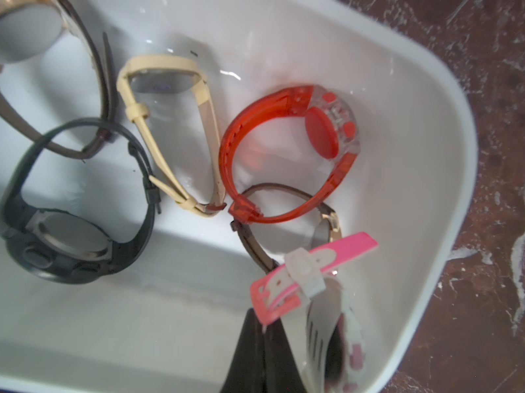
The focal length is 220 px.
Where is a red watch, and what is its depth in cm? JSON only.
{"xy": [310, 101], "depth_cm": 12.1}
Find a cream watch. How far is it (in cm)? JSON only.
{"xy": [161, 74], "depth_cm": 10.2}
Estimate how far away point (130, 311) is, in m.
0.127
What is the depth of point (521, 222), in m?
0.178
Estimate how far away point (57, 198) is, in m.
0.135
